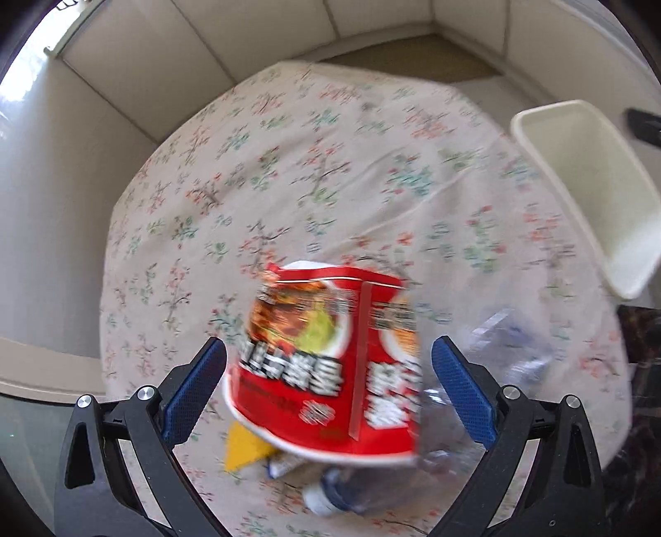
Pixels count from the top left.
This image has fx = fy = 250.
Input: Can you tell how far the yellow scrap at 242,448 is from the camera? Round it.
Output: That's 13 centimeters.
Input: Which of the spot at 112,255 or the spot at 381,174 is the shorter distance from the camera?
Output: The spot at 381,174, I think.
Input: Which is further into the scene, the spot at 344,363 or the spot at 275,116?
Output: The spot at 275,116 lies farther out.
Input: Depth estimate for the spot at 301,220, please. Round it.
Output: 21 centimeters, roughly.
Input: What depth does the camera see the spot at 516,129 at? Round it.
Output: Around 17 centimeters.
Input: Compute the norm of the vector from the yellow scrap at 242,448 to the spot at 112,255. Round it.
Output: Approximately 39 centimeters.
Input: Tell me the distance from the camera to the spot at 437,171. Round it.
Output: Somewhere near 19 centimeters.
